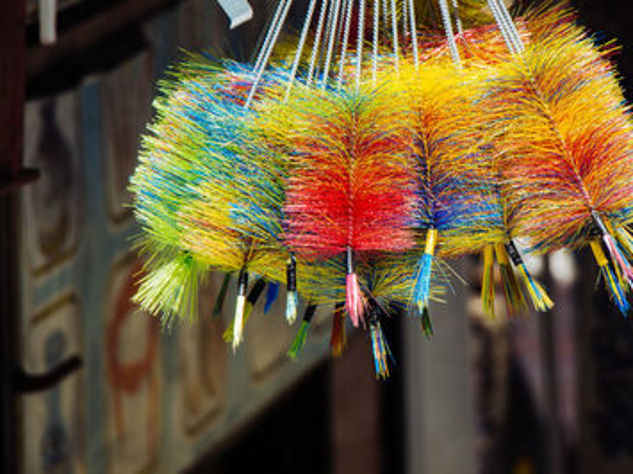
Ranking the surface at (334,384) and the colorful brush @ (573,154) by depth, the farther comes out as the surface at (334,384).
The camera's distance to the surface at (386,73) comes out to 0.87m.
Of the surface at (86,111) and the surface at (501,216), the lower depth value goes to the surface at (501,216).
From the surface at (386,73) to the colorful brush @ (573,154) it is 0.11m.
